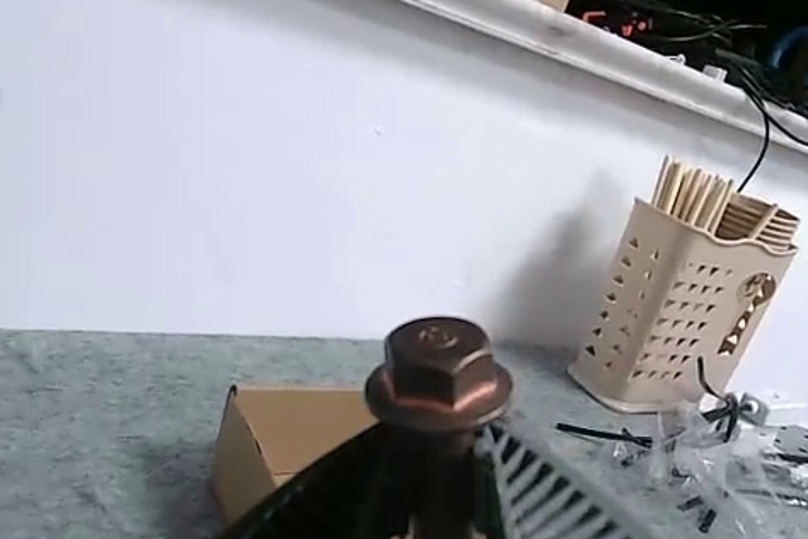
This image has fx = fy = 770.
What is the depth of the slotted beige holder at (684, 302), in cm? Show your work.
Physical size ≈ 15.4 cm
Opposite edges: (641, 412), (711, 236)
Size in pixels = √((711 - 641)² + (412 - 236)²) = 189 px
Depth = focal length · physical size / size in pixels = 770 · 15.4 / 189 = 62.7 cm
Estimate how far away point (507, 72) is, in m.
0.565
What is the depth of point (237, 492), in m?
0.338
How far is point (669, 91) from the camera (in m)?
0.632
